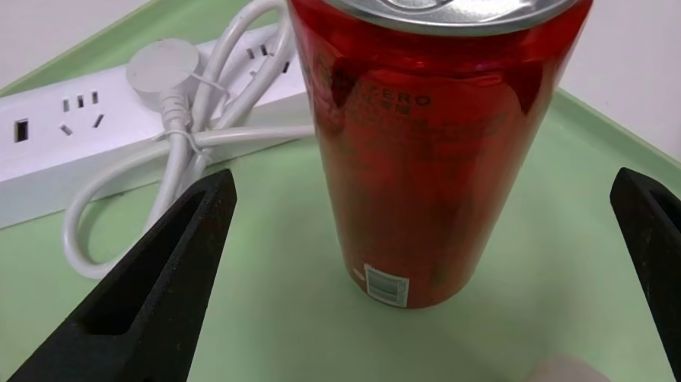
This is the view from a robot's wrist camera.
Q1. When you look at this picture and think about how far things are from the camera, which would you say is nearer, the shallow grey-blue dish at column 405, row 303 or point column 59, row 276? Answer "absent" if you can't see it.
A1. absent

Q2. Find the distance between point column 316, row 24 and point column 363, row 1.
A2. 0.5 inches.

Q3. Please identify which of point column 126, row 238 and the can at column 436, row 135 is nearest the camera. Answer "absent" if you can't see it.
A3. The can at column 436, row 135.

Q4. How far is point column 94, row 222 to point column 453, row 166?
A4. 7.4 inches.

